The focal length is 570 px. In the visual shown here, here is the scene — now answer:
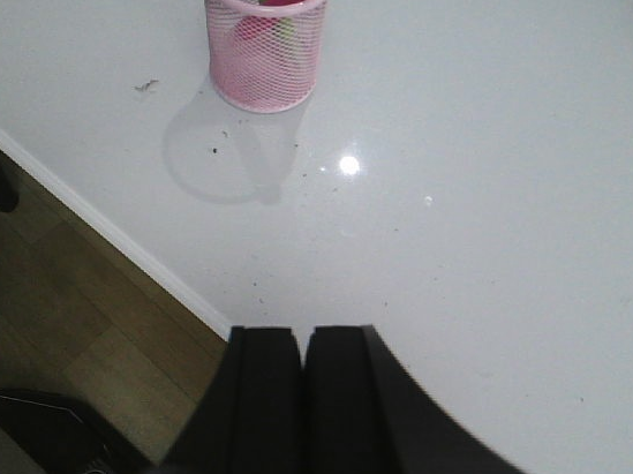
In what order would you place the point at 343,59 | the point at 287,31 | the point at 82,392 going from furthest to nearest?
1. the point at 82,392
2. the point at 343,59
3. the point at 287,31

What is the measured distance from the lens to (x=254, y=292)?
350 mm

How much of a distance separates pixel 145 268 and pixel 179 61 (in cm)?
16.8

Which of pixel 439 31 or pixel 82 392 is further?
pixel 82 392

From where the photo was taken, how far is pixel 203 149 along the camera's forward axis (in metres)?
0.390

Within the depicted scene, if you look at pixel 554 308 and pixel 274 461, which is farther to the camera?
pixel 554 308

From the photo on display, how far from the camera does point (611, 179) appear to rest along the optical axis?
417 mm

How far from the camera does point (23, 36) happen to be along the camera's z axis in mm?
415

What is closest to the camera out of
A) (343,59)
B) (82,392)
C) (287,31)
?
(287,31)

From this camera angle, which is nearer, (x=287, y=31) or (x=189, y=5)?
(x=287, y=31)

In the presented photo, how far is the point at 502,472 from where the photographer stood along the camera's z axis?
0.076 meters

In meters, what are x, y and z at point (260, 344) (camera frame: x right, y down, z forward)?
(-0.011, 0.020, 0.108)

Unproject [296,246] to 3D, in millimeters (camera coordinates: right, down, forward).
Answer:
(-13, 6, 367)

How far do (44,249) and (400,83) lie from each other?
0.943 m

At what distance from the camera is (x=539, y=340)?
358mm

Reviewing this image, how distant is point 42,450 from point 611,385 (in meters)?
0.886

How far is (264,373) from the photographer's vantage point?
3.90 inches

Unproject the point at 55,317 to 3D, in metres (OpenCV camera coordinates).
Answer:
(-0.499, 0.154, 1.081)

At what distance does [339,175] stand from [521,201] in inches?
5.01

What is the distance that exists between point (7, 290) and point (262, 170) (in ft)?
3.002

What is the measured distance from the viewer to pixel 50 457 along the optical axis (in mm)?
922

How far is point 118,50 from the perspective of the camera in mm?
419

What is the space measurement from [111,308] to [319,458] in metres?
1.099
